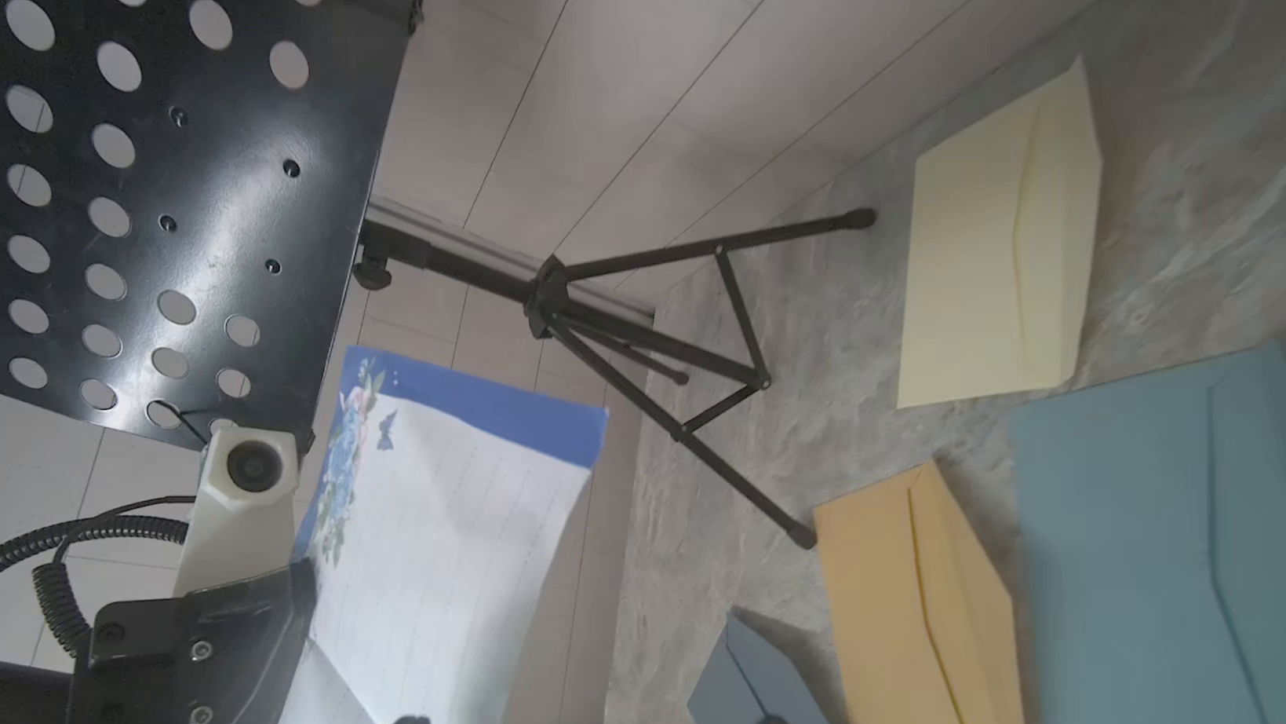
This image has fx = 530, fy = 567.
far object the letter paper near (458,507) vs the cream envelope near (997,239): cream envelope
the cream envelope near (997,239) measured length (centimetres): 22.1
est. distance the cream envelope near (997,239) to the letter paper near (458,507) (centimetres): 47.0
